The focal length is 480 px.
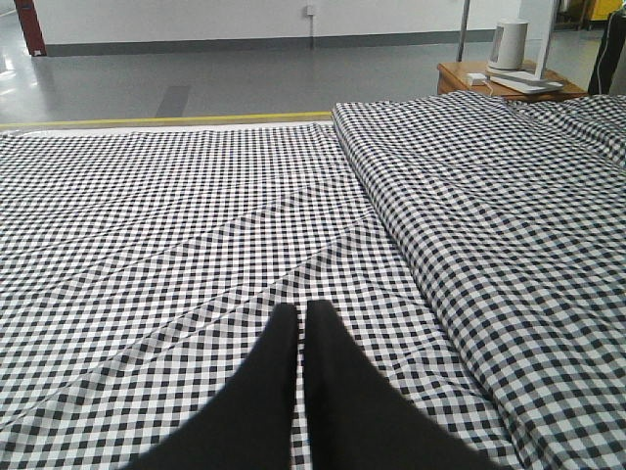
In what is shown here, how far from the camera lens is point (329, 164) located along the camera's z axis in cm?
122.7

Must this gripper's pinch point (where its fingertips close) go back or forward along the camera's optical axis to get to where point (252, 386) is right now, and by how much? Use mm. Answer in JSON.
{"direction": "back", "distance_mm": 41}

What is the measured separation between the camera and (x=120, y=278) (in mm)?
839

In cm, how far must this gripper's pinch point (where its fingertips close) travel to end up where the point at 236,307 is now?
65.4

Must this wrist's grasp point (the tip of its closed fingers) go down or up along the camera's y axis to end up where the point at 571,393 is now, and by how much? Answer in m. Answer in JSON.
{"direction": "down", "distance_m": 0.161}

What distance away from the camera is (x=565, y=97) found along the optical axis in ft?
5.50

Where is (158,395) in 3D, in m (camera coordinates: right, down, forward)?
(-0.182, 0.231, 0.622)

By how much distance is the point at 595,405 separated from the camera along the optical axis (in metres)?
0.51

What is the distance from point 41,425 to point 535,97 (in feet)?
5.56

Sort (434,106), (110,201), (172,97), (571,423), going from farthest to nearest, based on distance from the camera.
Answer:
(172,97) → (434,106) → (110,201) → (571,423)

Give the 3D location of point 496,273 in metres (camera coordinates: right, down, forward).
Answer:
(0.278, 0.085, 0.692)

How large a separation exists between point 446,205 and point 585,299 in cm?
29.7

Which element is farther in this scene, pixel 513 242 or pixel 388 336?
pixel 513 242

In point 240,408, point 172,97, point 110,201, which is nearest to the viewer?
point 240,408

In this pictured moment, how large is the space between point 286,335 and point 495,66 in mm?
2061

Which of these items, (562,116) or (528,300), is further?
(562,116)

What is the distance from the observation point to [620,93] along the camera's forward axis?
1871mm

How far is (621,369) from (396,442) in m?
0.61

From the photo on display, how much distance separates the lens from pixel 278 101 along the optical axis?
3.37 meters

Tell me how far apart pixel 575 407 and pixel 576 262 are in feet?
0.86

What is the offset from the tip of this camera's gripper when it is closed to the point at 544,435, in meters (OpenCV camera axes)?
(0.247, 0.194, 0.374)

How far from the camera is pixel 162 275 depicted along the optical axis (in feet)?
2.76

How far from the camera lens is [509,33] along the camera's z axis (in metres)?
1.84

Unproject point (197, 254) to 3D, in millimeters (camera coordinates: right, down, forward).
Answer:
(-194, 74, 898)

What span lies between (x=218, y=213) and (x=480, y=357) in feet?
1.99

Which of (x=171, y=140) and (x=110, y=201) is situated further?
(x=171, y=140)

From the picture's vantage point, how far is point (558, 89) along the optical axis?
1693mm
